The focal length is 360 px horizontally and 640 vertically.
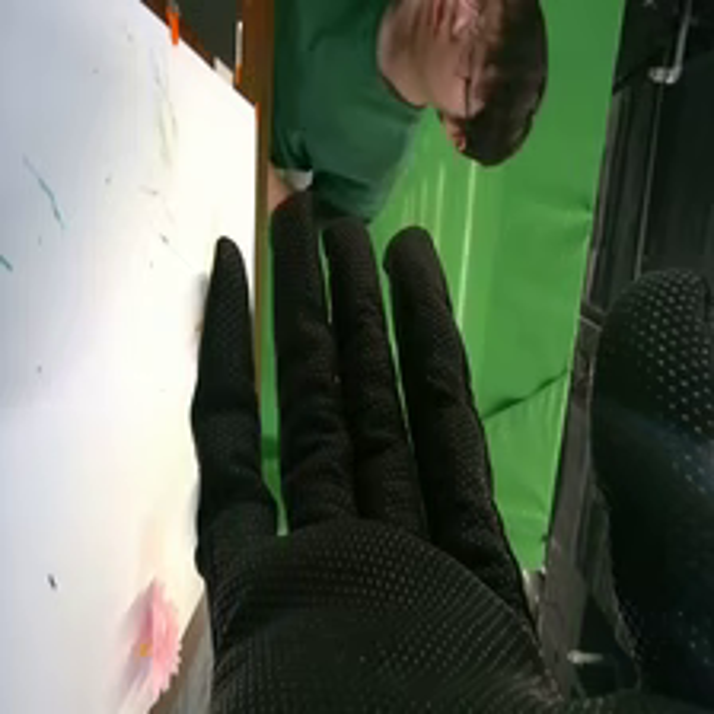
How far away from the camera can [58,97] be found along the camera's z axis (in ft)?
0.55

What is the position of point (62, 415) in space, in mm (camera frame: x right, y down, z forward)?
(-152, 18, 181)

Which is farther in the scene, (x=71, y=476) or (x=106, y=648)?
(x=106, y=648)

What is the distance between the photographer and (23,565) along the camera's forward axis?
166 mm

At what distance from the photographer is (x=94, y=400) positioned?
203mm

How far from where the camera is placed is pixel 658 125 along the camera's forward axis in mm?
2099

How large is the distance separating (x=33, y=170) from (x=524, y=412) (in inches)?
54.82

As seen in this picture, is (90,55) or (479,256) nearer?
(90,55)

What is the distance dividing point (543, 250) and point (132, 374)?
1431mm

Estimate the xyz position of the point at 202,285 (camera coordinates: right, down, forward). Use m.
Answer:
(-0.144, -0.035, 0.327)

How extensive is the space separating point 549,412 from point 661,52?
1.63 m

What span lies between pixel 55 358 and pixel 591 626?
2.51m

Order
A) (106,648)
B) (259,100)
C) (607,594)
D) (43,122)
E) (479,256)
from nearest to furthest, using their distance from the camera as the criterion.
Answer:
(43,122) → (106,648) → (259,100) → (479,256) → (607,594)

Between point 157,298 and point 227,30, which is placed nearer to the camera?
point 157,298

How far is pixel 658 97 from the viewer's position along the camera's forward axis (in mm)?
2096

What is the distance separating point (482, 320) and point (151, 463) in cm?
128.8

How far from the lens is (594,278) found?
8.326 ft

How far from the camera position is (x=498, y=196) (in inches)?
53.42

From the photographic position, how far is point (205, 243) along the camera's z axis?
328 mm

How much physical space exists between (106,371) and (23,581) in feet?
0.23

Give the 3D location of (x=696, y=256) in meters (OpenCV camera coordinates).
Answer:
(1.815, -0.297, 1.930)

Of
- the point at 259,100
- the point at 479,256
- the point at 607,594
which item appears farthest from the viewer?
the point at 607,594

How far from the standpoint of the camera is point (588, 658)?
2.06 metres
